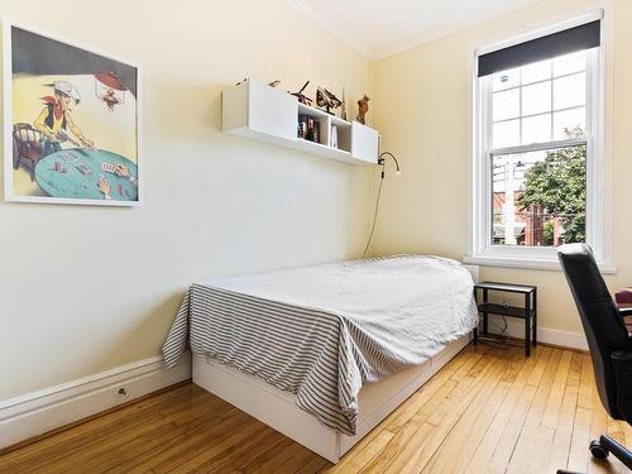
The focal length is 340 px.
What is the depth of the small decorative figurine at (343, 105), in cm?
335.7
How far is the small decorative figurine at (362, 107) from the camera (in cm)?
342.8
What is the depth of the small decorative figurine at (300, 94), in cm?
275.3
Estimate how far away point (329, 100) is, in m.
2.955
